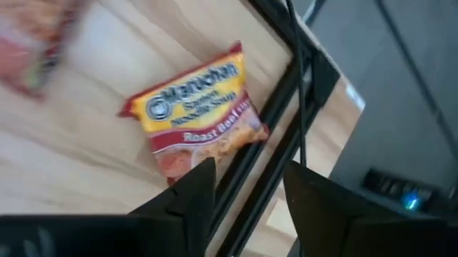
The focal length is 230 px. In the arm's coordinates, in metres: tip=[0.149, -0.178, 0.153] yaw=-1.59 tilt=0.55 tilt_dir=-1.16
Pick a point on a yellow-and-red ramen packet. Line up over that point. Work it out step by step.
Yellow-and-red ramen packet: pixel (197, 118)
Going straight down, the gripper lands at: (172, 133)
Offset right in the image ≈ 0.023 m
Offset up in the image ≈ 0.014 m
Image right, in the arm's axes = (cos(yaw), sin(yaw)) = (cos(-1.59), sin(-1.59)) = (-0.019, -1.000)
Image up, in the arm's axes = (-sin(yaw), cos(yaw)) = (1.000, -0.019)
Move = offset right × image right + offset up × image up = 0.023 × (-0.019, -1.000) + 0.014 × (1.000, -0.019) = (0.014, -0.023) m
Goal = tip + move = (0.149, -0.178) + (0.014, -0.023) = (0.163, -0.201) m
Length of the move = √(0.014² + (-0.023)²) = 0.027 m
Lined up to begin with (within 0.02 m)? 0.027 ≥ 0.02, so no
